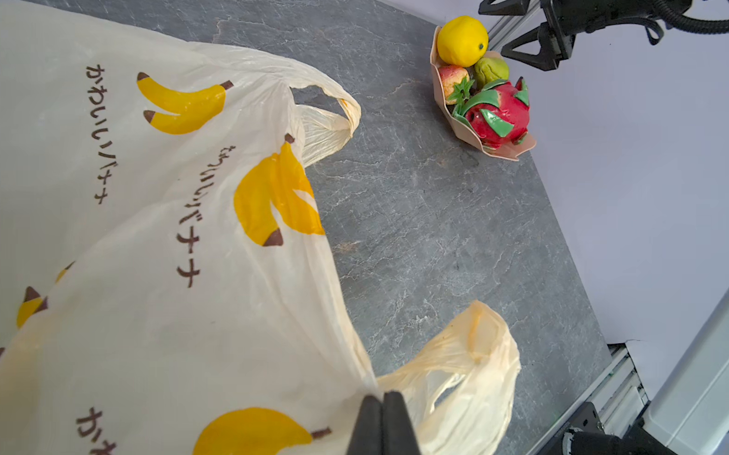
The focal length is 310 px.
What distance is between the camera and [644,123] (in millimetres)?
565

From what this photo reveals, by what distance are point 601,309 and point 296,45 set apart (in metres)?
0.75

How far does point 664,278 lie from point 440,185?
47.5 centimetres

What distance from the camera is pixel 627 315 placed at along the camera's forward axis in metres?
0.62

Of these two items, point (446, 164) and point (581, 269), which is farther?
point (581, 269)

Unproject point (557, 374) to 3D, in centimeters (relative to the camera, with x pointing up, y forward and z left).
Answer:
(-22.2, 48.4, -31.0)

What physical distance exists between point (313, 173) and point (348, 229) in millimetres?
74

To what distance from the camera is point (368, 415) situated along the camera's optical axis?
0.08 meters

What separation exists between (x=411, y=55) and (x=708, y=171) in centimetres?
53.8

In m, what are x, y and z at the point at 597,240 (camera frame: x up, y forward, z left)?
(-0.026, 0.639, -0.490)

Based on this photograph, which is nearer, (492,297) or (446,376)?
(446,376)

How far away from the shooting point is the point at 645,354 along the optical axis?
1.988ft

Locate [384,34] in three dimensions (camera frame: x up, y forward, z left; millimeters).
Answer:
(309, 543, -36)

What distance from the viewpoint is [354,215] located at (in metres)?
0.38

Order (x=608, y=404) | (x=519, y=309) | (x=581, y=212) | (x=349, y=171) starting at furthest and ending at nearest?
1. (x=581, y=212)
2. (x=608, y=404)
3. (x=519, y=309)
4. (x=349, y=171)

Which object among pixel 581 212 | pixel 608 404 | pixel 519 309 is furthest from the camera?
pixel 581 212

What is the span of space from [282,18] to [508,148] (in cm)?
40.8

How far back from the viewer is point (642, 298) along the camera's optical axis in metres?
0.59

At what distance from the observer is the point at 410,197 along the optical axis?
44.5cm

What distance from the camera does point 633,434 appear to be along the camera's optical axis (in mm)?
347

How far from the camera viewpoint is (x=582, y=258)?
661mm

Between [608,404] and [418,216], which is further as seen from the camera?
[608,404]

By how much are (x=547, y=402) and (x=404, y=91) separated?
0.50 metres
